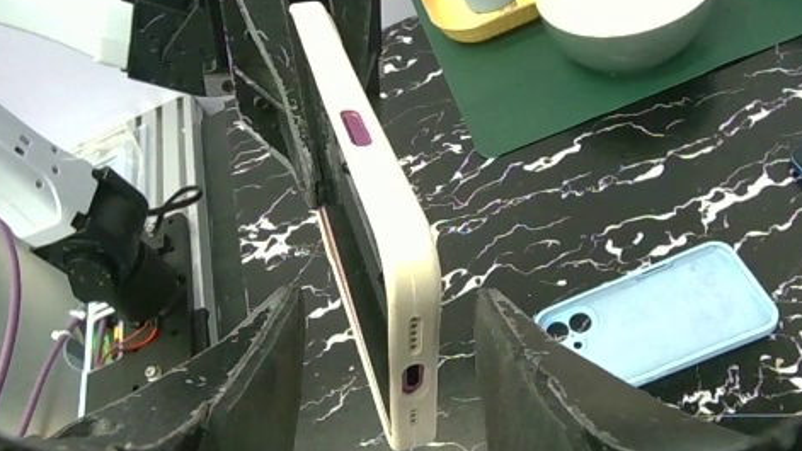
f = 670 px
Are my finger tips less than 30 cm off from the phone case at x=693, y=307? No.
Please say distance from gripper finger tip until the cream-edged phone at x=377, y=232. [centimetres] 1.9
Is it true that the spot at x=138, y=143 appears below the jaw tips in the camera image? No.
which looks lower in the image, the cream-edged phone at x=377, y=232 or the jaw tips The jaw tips.
